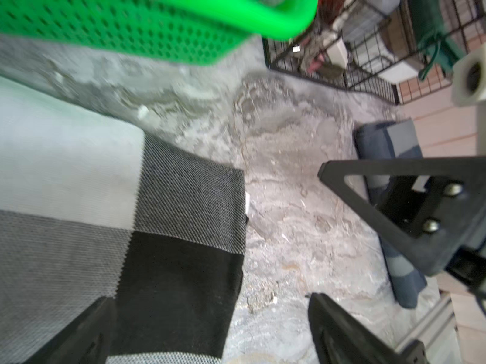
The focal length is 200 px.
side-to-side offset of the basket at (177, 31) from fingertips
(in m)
0.024 to the left

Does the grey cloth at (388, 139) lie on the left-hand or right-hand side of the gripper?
right

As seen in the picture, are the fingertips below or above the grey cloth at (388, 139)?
below

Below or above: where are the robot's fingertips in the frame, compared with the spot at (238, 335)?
above

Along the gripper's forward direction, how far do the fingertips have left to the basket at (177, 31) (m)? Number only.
0.108

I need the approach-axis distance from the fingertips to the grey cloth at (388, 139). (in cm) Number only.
28.7

